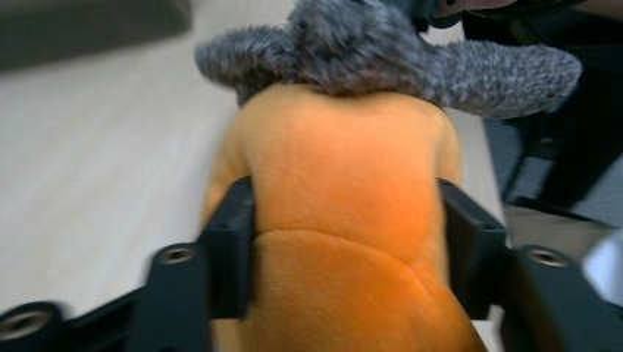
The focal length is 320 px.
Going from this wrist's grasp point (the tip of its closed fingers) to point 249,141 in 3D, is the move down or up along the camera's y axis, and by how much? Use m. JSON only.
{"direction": "up", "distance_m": 0.018}

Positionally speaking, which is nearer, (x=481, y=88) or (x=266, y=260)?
(x=266, y=260)

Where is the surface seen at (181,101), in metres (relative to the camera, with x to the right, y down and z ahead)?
(-0.106, -0.061, 0.260)

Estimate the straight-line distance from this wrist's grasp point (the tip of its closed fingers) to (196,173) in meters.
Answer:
0.135

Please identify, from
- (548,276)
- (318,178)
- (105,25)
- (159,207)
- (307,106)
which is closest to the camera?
(548,276)

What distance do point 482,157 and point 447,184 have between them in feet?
0.578

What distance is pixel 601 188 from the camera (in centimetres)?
110.1

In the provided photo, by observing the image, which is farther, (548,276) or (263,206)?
(263,206)

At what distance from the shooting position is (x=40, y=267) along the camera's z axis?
16.9 cm

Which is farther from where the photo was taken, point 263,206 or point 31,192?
point 31,192

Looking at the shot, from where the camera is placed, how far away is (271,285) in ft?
0.249

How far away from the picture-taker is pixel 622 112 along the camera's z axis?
0.342 metres

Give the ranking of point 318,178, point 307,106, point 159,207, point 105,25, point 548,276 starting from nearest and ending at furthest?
1. point 548,276
2. point 318,178
3. point 307,106
4. point 159,207
5. point 105,25

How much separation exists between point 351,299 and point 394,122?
0.060 metres

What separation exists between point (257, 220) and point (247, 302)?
20mm

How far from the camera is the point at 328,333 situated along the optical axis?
68mm

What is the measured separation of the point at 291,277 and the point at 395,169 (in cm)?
3.7

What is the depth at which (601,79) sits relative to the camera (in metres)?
0.329

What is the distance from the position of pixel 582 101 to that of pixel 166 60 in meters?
0.450

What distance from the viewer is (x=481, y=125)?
0.886 ft

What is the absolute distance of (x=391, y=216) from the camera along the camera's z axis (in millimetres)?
77

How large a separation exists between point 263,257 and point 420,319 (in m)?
0.038

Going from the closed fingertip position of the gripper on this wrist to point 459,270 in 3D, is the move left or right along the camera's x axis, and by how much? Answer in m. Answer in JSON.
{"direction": "right", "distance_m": 0.027}

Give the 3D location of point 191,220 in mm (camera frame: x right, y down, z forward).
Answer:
(-73, 27, 193)

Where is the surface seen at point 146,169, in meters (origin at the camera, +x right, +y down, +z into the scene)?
(-0.112, -0.005, 0.215)

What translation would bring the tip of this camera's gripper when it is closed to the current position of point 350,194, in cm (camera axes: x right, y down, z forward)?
(0.0, -0.3, -3.5)

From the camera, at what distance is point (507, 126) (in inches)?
50.20
